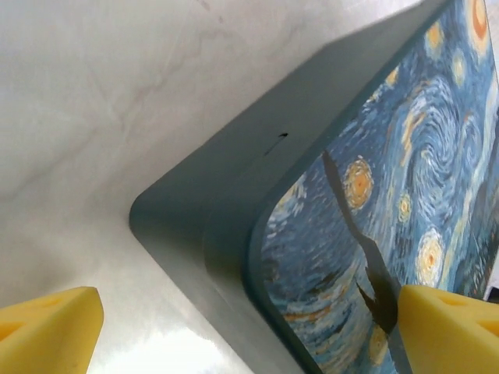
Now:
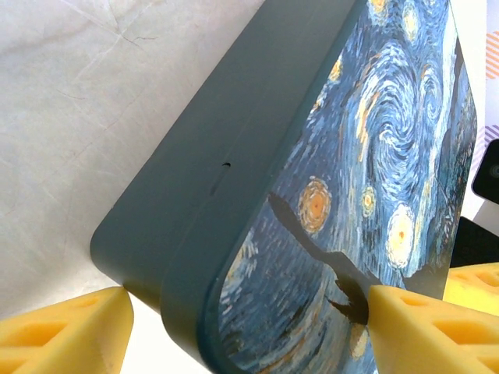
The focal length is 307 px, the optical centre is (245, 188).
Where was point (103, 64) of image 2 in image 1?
[113, 167]
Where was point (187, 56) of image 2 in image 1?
[194, 131]
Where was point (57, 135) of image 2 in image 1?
[79, 249]
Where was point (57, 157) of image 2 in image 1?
[82, 268]
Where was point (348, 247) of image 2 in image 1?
moved
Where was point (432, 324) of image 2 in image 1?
on the gripper
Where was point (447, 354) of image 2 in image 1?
on the gripper
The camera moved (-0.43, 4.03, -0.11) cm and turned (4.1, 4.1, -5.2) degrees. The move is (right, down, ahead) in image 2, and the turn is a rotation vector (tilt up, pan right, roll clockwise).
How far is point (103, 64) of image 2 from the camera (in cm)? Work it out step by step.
Match in image 1: (113, 167)
Lens distortion: small
Corrected for the turn = (113, 167) rotated by (-4.1, -4.1, 5.2) degrees = (88, 175)
Parallax in y = 175 − 64 = 111 px
Pixels from centre = 175 − 188 = -13 px
Depth = (focal length × move down − pixels from centre × move ahead) / parallax = (307 × 4.03 − (-13) × (-0.11)) / 111 = (1237.21 − 1.43) / 111 = 1235.78 / 111 = 11.1 cm
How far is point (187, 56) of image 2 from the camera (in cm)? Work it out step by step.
Match in image 1: (194, 131)
Lens distortion: small
Corrected for the turn = (194, 131) rotated by (-4.1, -4.1, 5.2) degrees = (176, 147)
Parallax in y = 147 − 56 = 91 px
Pixels from centre = 147 − 188 = -41 px
Depth = (focal length × move down − pixels from centre × move ahead) / parallax = (307 × 4.03 − (-41) × (-0.11)) / 91 = (1237.21 − 4.51) / 91 = 1232.7 / 91 = 13.5 cm
